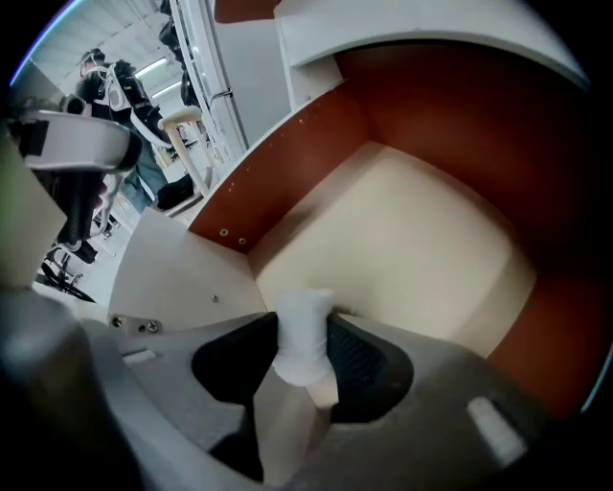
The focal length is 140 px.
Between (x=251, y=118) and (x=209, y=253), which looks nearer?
(x=209, y=253)

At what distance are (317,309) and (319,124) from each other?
193mm

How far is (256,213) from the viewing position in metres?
0.187

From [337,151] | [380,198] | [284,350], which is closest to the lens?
[284,350]

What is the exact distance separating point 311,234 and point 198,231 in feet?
0.474

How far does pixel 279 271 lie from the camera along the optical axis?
0.604ft

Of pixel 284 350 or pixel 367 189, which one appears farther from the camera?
pixel 367 189

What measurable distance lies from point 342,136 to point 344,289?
0.626ft

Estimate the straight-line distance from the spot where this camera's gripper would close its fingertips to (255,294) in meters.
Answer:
0.092

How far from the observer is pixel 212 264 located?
15.5 cm

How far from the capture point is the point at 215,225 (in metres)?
0.170

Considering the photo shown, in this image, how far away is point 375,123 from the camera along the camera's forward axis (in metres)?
0.146

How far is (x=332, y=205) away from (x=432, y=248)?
0.119m

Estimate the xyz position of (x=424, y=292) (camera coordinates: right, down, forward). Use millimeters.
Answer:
(104, 42, 99)

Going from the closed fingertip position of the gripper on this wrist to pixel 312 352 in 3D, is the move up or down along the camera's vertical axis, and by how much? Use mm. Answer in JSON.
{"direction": "down", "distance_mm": 24}

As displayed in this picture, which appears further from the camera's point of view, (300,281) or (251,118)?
(251,118)

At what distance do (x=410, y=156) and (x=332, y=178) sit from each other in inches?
4.24

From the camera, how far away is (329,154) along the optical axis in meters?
0.177

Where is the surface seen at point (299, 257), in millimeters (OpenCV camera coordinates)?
(-5, 16, 176)

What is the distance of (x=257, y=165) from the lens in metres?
0.148

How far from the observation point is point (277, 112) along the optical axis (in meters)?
0.399

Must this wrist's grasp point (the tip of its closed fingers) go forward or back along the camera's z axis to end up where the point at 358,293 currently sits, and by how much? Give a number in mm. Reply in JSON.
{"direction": "forward", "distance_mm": 23}

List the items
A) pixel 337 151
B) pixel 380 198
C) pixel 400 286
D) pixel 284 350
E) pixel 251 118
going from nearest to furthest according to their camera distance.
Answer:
pixel 284 350 → pixel 400 286 → pixel 380 198 → pixel 337 151 → pixel 251 118

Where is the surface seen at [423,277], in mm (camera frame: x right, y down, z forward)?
(105, 29, 103)

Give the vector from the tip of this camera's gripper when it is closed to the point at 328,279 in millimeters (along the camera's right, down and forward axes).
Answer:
(33, -16, 43)

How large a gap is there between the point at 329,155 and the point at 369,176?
2.40 inches

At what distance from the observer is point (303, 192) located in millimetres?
199
